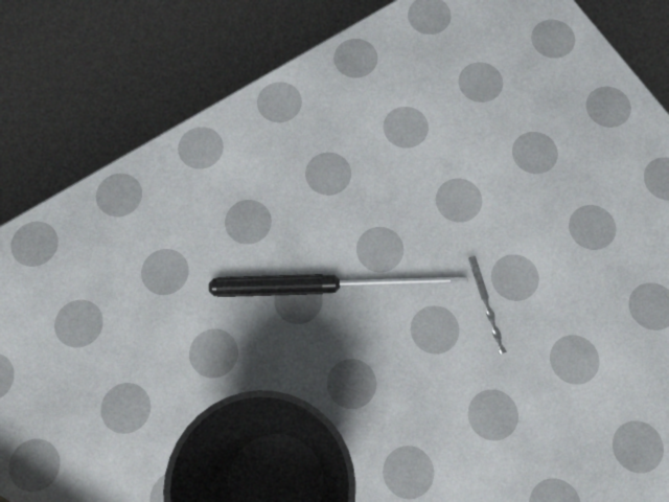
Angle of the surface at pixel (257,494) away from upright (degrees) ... 90
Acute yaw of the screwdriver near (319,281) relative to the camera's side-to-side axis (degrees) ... 2
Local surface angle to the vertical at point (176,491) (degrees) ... 8
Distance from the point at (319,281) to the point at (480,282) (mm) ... 94
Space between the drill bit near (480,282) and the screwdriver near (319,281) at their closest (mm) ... 5
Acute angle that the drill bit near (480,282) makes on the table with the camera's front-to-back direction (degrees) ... 14
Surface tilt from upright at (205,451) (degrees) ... 8
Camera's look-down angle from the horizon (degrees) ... 74
